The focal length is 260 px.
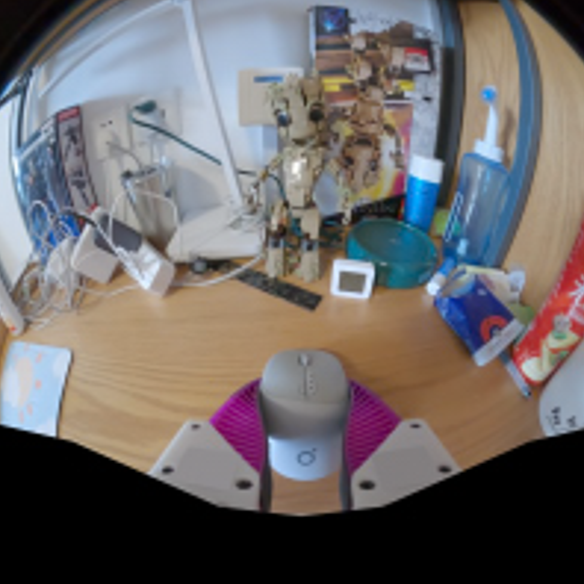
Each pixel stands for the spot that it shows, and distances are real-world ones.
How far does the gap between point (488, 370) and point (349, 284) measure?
18.1cm

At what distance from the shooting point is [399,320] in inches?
10.10

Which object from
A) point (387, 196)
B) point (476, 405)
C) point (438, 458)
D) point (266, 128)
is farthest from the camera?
point (387, 196)

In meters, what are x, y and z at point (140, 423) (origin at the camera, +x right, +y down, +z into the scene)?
(-0.136, 0.118, 0.177)

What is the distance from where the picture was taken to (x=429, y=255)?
11.22 inches

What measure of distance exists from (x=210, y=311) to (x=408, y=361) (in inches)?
8.32

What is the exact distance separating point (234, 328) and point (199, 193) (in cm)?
26.6

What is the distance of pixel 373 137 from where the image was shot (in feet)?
0.97

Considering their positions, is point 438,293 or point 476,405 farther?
point 438,293

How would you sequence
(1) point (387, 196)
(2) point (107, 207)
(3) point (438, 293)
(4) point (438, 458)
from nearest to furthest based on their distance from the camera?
(4) point (438, 458) < (3) point (438, 293) < (1) point (387, 196) < (2) point (107, 207)

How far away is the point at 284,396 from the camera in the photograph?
0.419 feet

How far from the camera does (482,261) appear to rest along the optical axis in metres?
0.28

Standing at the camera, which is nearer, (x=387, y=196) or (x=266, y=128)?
(x=266, y=128)

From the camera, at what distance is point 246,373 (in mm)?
220

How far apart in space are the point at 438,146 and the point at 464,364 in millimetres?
316

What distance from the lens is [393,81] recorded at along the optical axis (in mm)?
233

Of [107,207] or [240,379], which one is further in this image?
[107,207]

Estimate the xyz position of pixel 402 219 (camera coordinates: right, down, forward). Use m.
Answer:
(0.168, -0.110, 0.358)

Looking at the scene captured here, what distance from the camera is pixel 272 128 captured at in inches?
12.96

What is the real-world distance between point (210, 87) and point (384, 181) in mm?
280

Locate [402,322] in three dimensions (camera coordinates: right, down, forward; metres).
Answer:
(0.116, 0.033, 0.253)

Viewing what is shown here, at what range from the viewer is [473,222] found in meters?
0.26

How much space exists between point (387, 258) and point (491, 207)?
0.15 metres
